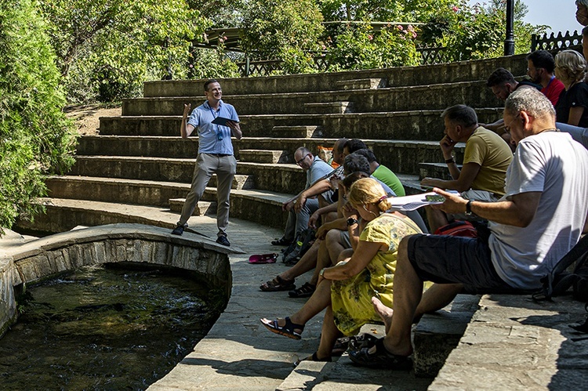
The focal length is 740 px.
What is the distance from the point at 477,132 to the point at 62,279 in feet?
21.7

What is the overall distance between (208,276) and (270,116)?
472cm

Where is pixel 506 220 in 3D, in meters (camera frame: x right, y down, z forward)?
(0.96, 0.11, 3.35)

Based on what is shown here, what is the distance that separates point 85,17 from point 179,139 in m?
4.32

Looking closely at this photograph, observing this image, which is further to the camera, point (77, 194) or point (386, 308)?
point (77, 194)

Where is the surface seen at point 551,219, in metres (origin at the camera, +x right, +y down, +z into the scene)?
(1.19, 0.11, 3.42)

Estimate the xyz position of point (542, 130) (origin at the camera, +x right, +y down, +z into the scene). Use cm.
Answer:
(117, -31, 348)

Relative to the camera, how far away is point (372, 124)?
37.9 feet

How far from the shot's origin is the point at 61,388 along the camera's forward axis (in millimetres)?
6070

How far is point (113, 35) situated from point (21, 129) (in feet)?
18.2

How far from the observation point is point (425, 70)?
11.9 m

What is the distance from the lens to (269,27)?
18281 millimetres

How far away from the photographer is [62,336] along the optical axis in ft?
24.4

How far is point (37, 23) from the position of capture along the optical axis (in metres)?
11.7

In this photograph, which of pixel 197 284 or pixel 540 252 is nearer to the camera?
pixel 540 252

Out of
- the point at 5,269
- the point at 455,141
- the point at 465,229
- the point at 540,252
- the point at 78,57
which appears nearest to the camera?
the point at 540,252

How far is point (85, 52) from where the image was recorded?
16.7m

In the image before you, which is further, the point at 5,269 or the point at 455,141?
the point at 5,269

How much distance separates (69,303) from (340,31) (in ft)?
48.2

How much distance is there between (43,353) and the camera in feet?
22.8

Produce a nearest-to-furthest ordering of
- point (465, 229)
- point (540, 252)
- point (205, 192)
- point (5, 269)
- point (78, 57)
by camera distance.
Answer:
1. point (540, 252)
2. point (465, 229)
3. point (5, 269)
4. point (205, 192)
5. point (78, 57)

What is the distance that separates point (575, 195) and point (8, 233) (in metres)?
8.47

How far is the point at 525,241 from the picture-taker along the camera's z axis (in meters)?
3.44
